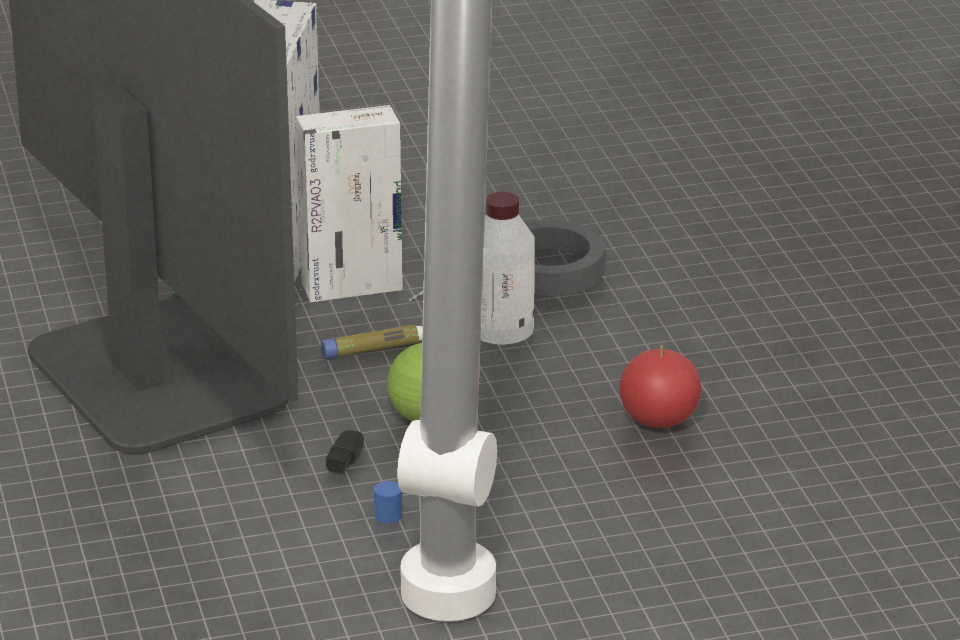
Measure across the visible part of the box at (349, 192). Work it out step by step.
Real size ≈ 18.2 cm
Edges: (347, 110), (353, 296)
Apparent size = √((353 - 347)² + (296 - 110)²) = 186 px
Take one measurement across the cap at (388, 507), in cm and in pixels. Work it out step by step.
Real size ≈ 3.5 cm
Edges: (388, 481), (388, 523)
Apparent size = 523 - 481 = 42 px
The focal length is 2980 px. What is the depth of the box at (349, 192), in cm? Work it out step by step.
Depth = focal length × real size / apparent size = 2980 × 18.2 / 186 = 291.6 cm
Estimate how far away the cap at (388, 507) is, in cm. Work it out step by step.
Depth = focal length × real size / apparent size = 2980 × 3.5 / 42 = 248.3 cm
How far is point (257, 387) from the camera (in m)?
2.635
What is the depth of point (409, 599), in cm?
235.2
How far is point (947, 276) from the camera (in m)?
2.828
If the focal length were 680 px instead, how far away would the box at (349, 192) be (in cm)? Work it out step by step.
Depth = focal length × real size / apparent size = 680 × 18.2 / 186 = 66.5 cm
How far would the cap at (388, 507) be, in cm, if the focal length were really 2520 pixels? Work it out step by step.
Depth = focal length × real size / apparent size = 2520 × 3.5 / 42 = 210.0 cm
